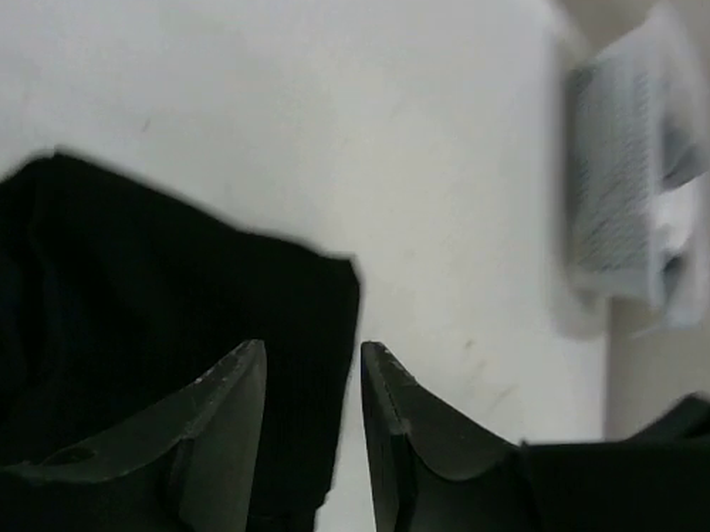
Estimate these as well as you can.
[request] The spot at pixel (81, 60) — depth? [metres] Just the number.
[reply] 0.240
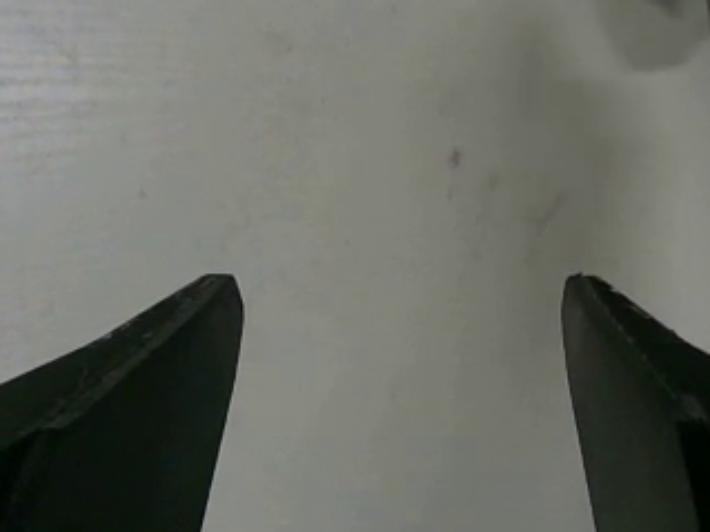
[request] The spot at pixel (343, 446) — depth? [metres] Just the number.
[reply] 0.346
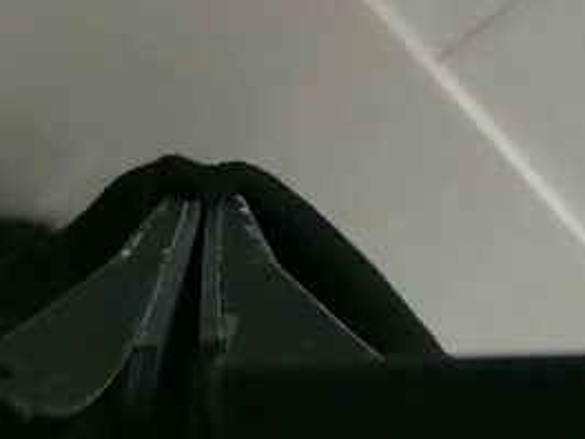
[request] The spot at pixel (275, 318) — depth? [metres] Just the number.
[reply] 0.090
